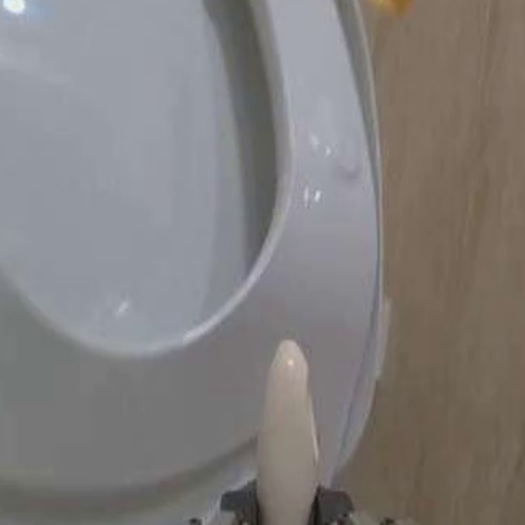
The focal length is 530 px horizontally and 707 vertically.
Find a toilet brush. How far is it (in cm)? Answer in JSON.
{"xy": [288, 434], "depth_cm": 18.8}
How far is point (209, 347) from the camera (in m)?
0.310
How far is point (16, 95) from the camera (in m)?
0.297
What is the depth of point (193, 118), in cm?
35.8
